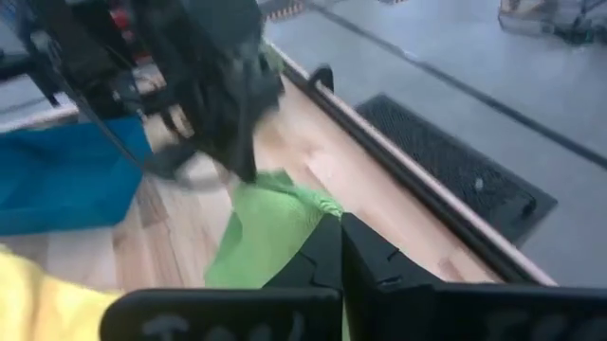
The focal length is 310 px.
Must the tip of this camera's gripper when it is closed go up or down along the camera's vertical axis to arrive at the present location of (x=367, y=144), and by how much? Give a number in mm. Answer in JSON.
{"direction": "up", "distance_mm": 65}

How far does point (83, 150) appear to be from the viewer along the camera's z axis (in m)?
0.570

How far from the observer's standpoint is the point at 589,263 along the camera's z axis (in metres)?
1.169

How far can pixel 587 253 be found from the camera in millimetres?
1194

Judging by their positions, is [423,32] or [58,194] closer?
[58,194]

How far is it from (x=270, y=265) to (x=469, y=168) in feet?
2.632

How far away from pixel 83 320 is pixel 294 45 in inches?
103.35

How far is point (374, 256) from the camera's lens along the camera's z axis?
72 millimetres

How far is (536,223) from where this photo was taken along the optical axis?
0.685m

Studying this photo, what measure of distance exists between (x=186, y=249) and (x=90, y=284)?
0.417 ft

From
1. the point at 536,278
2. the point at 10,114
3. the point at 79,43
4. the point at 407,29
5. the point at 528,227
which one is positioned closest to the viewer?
the point at 536,278

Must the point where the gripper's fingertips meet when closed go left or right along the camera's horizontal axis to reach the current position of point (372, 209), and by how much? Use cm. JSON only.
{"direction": "right", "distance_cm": 8.4}

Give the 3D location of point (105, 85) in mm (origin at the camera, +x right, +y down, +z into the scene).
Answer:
(-375, -164, 576)

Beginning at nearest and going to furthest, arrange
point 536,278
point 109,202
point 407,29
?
1. point 536,278
2. point 109,202
3. point 407,29

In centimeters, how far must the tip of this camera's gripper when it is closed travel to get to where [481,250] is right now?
33.2

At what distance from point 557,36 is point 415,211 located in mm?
2779

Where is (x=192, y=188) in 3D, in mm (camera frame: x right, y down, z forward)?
(-181, 25, 496)

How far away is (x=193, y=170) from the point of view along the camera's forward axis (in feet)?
1.707

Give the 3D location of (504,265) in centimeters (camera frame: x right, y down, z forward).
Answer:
(22.6, 10.5, 34.5)

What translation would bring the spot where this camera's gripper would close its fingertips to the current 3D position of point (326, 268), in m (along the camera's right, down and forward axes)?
(-0.006, 0.002, -0.043)

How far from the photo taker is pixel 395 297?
5.3 cm

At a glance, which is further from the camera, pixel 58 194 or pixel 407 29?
pixel 407 29

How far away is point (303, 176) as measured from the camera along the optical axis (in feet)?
1.592

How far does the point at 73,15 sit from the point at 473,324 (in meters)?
0.638

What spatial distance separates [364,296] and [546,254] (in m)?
1.512

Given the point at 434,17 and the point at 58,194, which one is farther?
the point at 434,17

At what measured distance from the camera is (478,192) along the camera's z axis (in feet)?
2.443
